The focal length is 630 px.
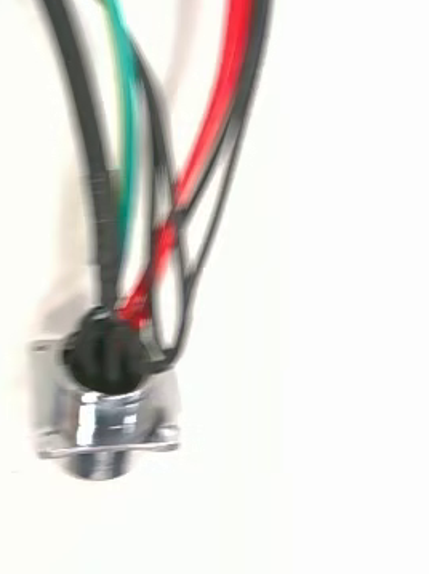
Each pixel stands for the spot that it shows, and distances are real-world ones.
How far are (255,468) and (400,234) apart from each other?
0.232 ft

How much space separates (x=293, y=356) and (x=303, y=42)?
0.230 ft

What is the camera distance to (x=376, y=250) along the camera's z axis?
0.152m

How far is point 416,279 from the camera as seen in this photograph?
0.156 meters

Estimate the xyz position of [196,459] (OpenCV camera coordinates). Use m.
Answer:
(-0.005, 0.046, 0.164)

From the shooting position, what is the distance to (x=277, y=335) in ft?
0.509

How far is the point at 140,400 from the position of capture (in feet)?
0.427

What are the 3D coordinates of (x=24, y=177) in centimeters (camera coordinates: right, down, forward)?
(-4.0, -2.3, 13.4)

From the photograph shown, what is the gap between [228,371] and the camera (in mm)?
156

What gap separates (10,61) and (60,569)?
0.132 meters

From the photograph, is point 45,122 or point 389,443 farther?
point 389,443

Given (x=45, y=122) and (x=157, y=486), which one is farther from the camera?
(x=157, y=486)

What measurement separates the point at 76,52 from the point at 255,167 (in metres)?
0.045

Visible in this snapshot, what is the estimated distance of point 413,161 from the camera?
14.6cm

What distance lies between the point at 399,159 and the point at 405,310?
0.120 ft

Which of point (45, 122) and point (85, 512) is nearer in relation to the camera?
point (45, 122)

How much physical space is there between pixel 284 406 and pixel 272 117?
7.1cm

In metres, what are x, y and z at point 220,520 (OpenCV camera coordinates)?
(0.002, 0.066, 0.172)

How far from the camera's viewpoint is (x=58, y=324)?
0.477 ft

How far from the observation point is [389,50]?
0.138 m

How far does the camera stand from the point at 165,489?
0.165 meters
